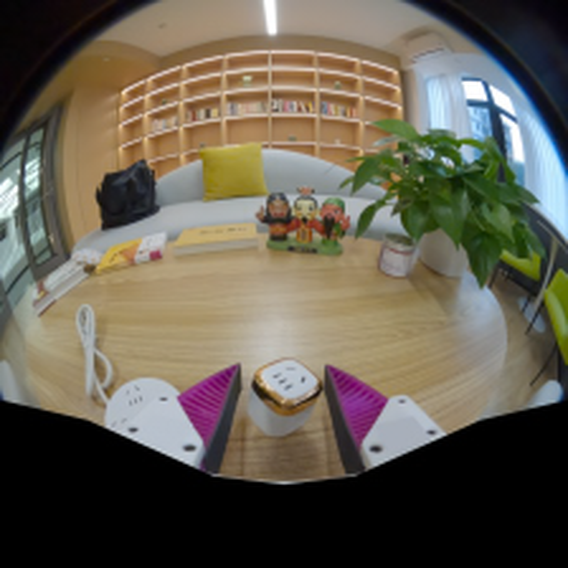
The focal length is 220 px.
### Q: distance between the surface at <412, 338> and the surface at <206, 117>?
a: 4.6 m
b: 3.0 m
b

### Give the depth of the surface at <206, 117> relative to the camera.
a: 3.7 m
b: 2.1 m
b

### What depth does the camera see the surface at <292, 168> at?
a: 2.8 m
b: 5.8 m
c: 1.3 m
c

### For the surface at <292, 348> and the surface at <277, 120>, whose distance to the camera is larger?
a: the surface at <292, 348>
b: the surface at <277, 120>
b

